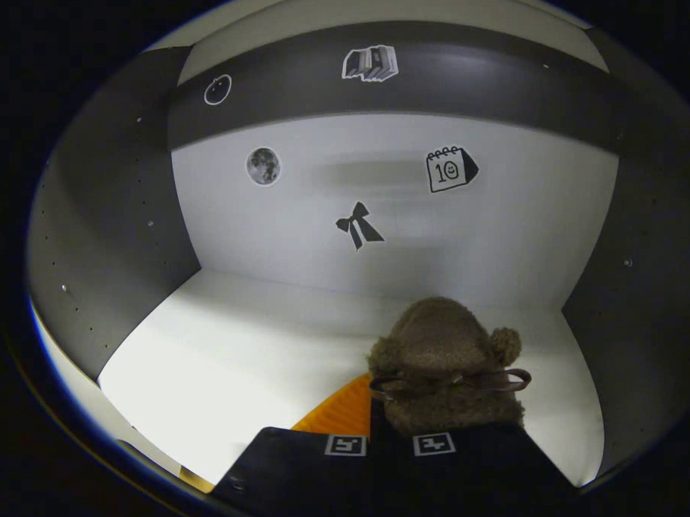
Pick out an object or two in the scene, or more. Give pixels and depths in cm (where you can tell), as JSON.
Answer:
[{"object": "fuzzy rounded shoe", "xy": [441, 362]}, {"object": "smooth shelf", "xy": [234, 362], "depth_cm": 18.5}]

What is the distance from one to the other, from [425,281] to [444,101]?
0.617 feet

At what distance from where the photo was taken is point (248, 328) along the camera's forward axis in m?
0.225

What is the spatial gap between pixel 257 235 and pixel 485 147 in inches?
9.57

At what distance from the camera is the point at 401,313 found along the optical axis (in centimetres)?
23.2

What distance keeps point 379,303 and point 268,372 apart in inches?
5.42

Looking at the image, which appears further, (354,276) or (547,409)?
(354,276)

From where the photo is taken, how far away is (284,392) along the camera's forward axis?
158mm

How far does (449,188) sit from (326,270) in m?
0.153

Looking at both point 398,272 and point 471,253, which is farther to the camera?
point 398,272

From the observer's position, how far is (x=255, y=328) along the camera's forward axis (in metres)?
0.224

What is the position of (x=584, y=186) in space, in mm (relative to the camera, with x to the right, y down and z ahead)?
(205, -76, 123)

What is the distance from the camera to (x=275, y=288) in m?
0.283

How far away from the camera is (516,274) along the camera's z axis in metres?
0.192

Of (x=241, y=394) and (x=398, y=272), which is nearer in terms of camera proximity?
(x=241, y=394)

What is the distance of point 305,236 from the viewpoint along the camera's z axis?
239 mm

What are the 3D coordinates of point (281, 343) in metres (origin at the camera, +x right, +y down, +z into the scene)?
(-0.061, 0.087, 0.206)

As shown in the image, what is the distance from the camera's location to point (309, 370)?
17.8 centimetres
